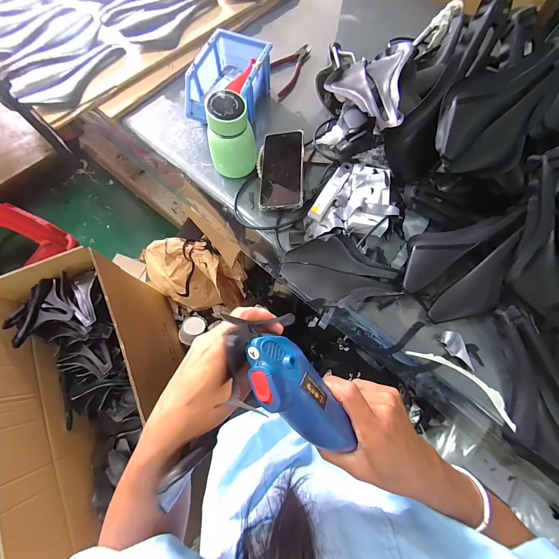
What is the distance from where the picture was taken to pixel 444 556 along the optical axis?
0.216 m

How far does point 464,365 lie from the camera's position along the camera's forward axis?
1.289 feet

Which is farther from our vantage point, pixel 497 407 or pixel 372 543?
pixel 497 407

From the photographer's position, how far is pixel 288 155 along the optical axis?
0.493 meters

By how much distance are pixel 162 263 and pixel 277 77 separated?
32.10 inches

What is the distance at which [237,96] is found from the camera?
40.6 centimetres

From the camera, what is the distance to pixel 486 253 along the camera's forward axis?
41.7 centimetres

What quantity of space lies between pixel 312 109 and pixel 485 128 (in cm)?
36.9

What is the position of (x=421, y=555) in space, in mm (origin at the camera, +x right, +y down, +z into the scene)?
(120, 234, 217)

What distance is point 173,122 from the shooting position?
548mm

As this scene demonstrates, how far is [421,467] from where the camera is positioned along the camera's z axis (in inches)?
8.70

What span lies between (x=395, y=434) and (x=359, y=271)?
253 mm

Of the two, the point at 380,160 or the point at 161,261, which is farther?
the point at 161,261

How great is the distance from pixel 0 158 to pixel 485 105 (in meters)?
2.106

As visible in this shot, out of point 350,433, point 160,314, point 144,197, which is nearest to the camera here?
point 350,433

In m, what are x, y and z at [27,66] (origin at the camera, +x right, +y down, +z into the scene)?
(-0.511, -0.431, 0.530)

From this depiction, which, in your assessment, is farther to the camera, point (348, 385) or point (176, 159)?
point (176, 159)

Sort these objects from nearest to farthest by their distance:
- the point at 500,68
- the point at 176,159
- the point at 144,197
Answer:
1. the point at 500,68
2. the point at 176,159
3. the point at 144,197

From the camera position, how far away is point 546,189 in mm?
359

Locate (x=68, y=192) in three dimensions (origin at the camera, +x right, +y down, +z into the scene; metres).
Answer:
(-1.241, -0.513, 1.526)

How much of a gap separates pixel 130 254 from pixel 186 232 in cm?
41.2

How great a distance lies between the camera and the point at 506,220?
1.288ft

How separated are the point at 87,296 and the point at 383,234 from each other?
0.760 m
